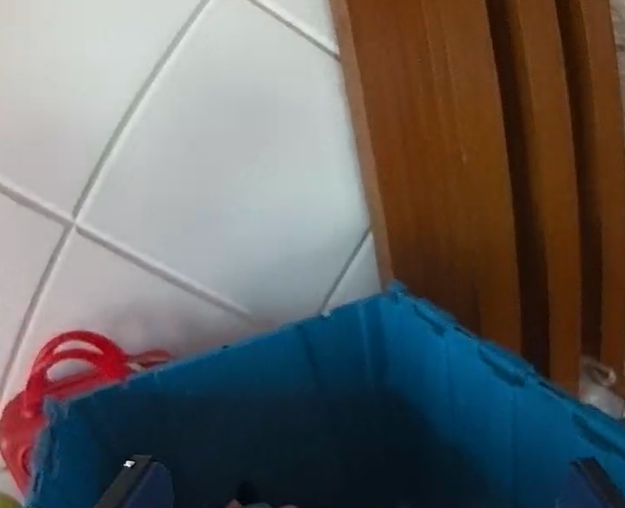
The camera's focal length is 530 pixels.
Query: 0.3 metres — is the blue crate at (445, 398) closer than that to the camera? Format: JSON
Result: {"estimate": false}
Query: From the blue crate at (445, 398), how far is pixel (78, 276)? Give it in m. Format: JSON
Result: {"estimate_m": 0.554}
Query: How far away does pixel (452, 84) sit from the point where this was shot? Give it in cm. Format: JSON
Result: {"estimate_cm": 71.0}
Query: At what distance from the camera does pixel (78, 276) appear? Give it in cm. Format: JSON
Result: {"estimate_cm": 74.2}
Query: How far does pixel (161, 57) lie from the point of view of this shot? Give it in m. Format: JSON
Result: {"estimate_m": 0.717}
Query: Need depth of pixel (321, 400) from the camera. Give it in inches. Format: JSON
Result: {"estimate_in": 23.0}
